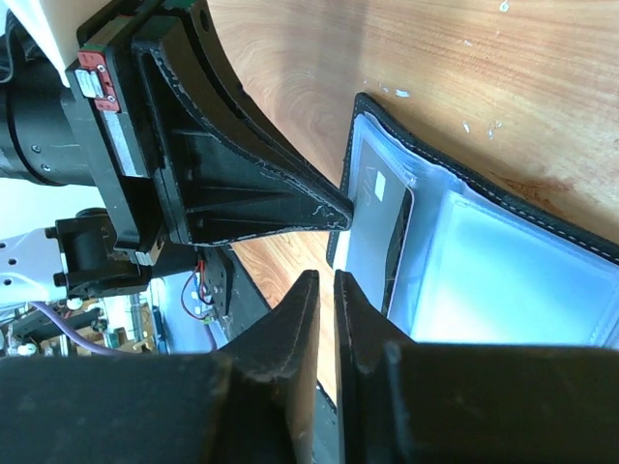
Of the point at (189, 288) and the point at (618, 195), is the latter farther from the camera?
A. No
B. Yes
A

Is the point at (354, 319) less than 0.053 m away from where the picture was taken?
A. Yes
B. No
B

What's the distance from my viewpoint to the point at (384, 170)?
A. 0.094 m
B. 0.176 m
B

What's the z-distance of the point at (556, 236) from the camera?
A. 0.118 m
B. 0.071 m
A

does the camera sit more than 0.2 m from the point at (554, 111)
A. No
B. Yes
A

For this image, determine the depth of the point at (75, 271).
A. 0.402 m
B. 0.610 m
A

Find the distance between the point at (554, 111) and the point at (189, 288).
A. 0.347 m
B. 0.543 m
B

